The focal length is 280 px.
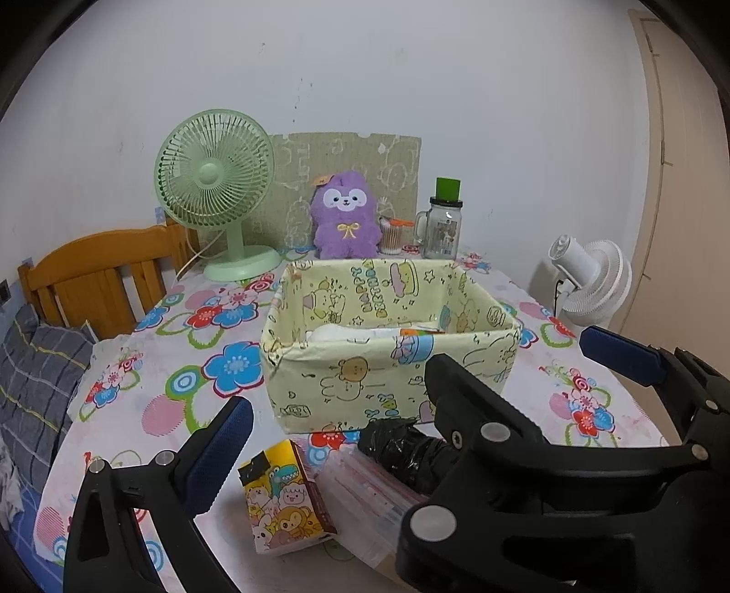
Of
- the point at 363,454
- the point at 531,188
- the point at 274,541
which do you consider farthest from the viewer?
the point at 531,188

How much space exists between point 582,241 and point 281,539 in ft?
3.748

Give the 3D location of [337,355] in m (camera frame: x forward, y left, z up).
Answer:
(0.174, 0.019, -0.023)

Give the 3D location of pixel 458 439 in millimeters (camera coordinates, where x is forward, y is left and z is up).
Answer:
(70, -25, -33)

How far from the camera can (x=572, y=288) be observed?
0.671 meters

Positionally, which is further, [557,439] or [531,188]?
[531,188]

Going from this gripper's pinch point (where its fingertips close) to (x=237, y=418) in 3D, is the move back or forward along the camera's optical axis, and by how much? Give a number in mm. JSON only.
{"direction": "back", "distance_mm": 35}

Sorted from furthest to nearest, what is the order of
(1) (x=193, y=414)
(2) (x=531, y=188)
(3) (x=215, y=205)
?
1. (2) (x=531, y=188)
2. (3) (x=215, y=205)
3. (1) (x=193, y=414)

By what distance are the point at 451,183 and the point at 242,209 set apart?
40.6 centimetres

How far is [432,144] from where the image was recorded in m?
0.582

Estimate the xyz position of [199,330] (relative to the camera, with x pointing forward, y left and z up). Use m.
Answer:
(0.350, 0.241, -0.017)

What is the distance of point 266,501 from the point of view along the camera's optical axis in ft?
0.470

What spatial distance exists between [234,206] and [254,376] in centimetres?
29.6

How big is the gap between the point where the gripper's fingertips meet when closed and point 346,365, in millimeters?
53

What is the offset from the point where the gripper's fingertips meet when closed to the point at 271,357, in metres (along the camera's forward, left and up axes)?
(0.037, 0.060, 0.010)

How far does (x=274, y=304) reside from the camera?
0.217 m

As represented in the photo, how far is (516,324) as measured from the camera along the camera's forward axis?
7.97 inches

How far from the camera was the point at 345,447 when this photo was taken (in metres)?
0.215

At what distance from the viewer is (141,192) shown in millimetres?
495

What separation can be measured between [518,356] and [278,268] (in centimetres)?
46.3

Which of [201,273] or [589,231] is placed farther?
[589,231]

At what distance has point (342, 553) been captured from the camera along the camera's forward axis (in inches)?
5.41

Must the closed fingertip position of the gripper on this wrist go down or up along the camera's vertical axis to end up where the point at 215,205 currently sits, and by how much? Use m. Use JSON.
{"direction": "up", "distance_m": 0.221}

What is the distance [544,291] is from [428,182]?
22.97 inches

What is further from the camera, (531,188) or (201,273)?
(531,188)

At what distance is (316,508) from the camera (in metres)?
0.137

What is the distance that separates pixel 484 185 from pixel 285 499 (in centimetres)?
78.4
